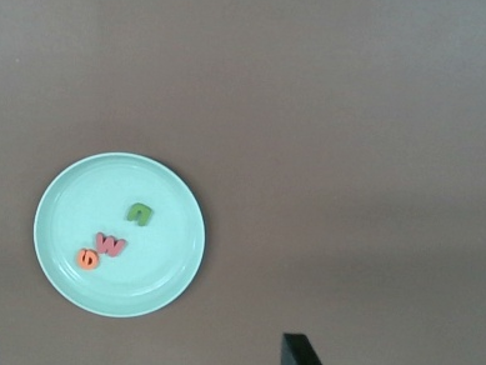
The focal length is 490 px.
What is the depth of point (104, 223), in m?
0.579
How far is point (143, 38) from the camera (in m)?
0.548
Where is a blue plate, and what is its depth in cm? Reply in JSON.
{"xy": [88, 200], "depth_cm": 57.4}
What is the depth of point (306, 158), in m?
0.562
